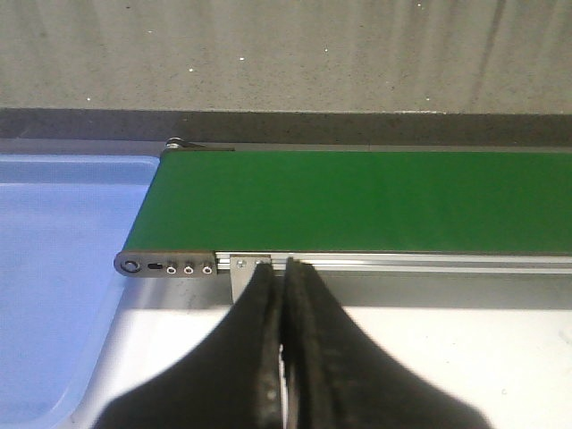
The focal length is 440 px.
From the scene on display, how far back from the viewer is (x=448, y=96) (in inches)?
20.34

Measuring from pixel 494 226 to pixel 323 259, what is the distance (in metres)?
0.152

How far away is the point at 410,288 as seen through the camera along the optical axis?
41.5 centimetres

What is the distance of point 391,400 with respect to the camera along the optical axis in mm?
62

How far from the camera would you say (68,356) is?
0.356 meters

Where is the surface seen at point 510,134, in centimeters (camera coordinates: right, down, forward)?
(25.3, -6.8, 49.9)

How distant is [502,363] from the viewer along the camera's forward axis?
35.4cm

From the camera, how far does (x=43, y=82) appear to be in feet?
1.798

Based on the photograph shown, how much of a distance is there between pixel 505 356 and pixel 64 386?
348 millimetres

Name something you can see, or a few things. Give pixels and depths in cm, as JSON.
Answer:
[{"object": "blue tray", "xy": [54, 268], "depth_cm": 42.9}]

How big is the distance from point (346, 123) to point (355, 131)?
0.050ft

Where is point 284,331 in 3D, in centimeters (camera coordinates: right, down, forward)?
(-0.1, 3.4, 10.8)

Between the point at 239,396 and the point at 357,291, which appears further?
the point at 357,291

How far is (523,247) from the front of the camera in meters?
0.359

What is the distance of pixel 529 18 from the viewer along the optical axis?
2.516ft

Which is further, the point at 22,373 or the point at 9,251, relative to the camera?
the point at 9,251

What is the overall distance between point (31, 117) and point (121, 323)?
275 millimetres

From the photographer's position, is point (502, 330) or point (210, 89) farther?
point (210, 89)
